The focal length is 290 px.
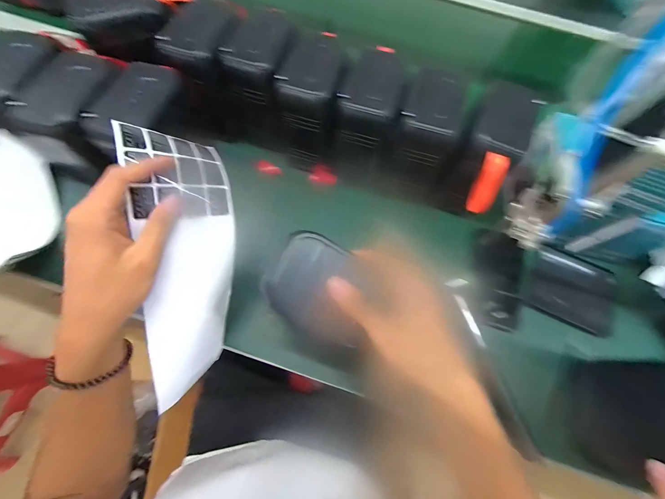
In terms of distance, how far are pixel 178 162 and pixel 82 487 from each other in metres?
0.36

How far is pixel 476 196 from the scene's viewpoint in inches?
13.93

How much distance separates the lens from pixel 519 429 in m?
0.35

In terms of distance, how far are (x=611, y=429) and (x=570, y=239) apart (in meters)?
0.25

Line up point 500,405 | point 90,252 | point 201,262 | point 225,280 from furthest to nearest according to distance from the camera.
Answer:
point 500,405, point 225,280, point 201,262, point 90,252

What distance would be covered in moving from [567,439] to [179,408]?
872 millimetres

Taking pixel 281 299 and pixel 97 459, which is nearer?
pixel 281 299

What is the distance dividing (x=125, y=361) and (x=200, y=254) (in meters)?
0.13

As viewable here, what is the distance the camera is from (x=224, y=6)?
372mm

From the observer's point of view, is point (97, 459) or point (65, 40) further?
point (65, 40)

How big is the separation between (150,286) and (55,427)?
17.8cm

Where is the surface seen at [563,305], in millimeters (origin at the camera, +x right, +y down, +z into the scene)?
(346, 83, 430)

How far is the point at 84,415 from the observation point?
0.968 ft

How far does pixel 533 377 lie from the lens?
412 mm

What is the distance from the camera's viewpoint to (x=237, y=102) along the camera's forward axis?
425 millimetres

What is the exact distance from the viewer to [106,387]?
0.993 feet

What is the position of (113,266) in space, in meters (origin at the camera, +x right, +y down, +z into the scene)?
(-0.174, 0.013, 0.227)

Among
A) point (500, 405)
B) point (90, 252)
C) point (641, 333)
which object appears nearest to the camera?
point (90, 252)

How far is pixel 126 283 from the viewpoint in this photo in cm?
23.7

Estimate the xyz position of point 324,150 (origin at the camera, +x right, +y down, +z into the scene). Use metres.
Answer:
(-0.013, -0.157, 0.452)

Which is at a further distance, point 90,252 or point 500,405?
point 500,405

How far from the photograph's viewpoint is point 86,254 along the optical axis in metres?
0.21
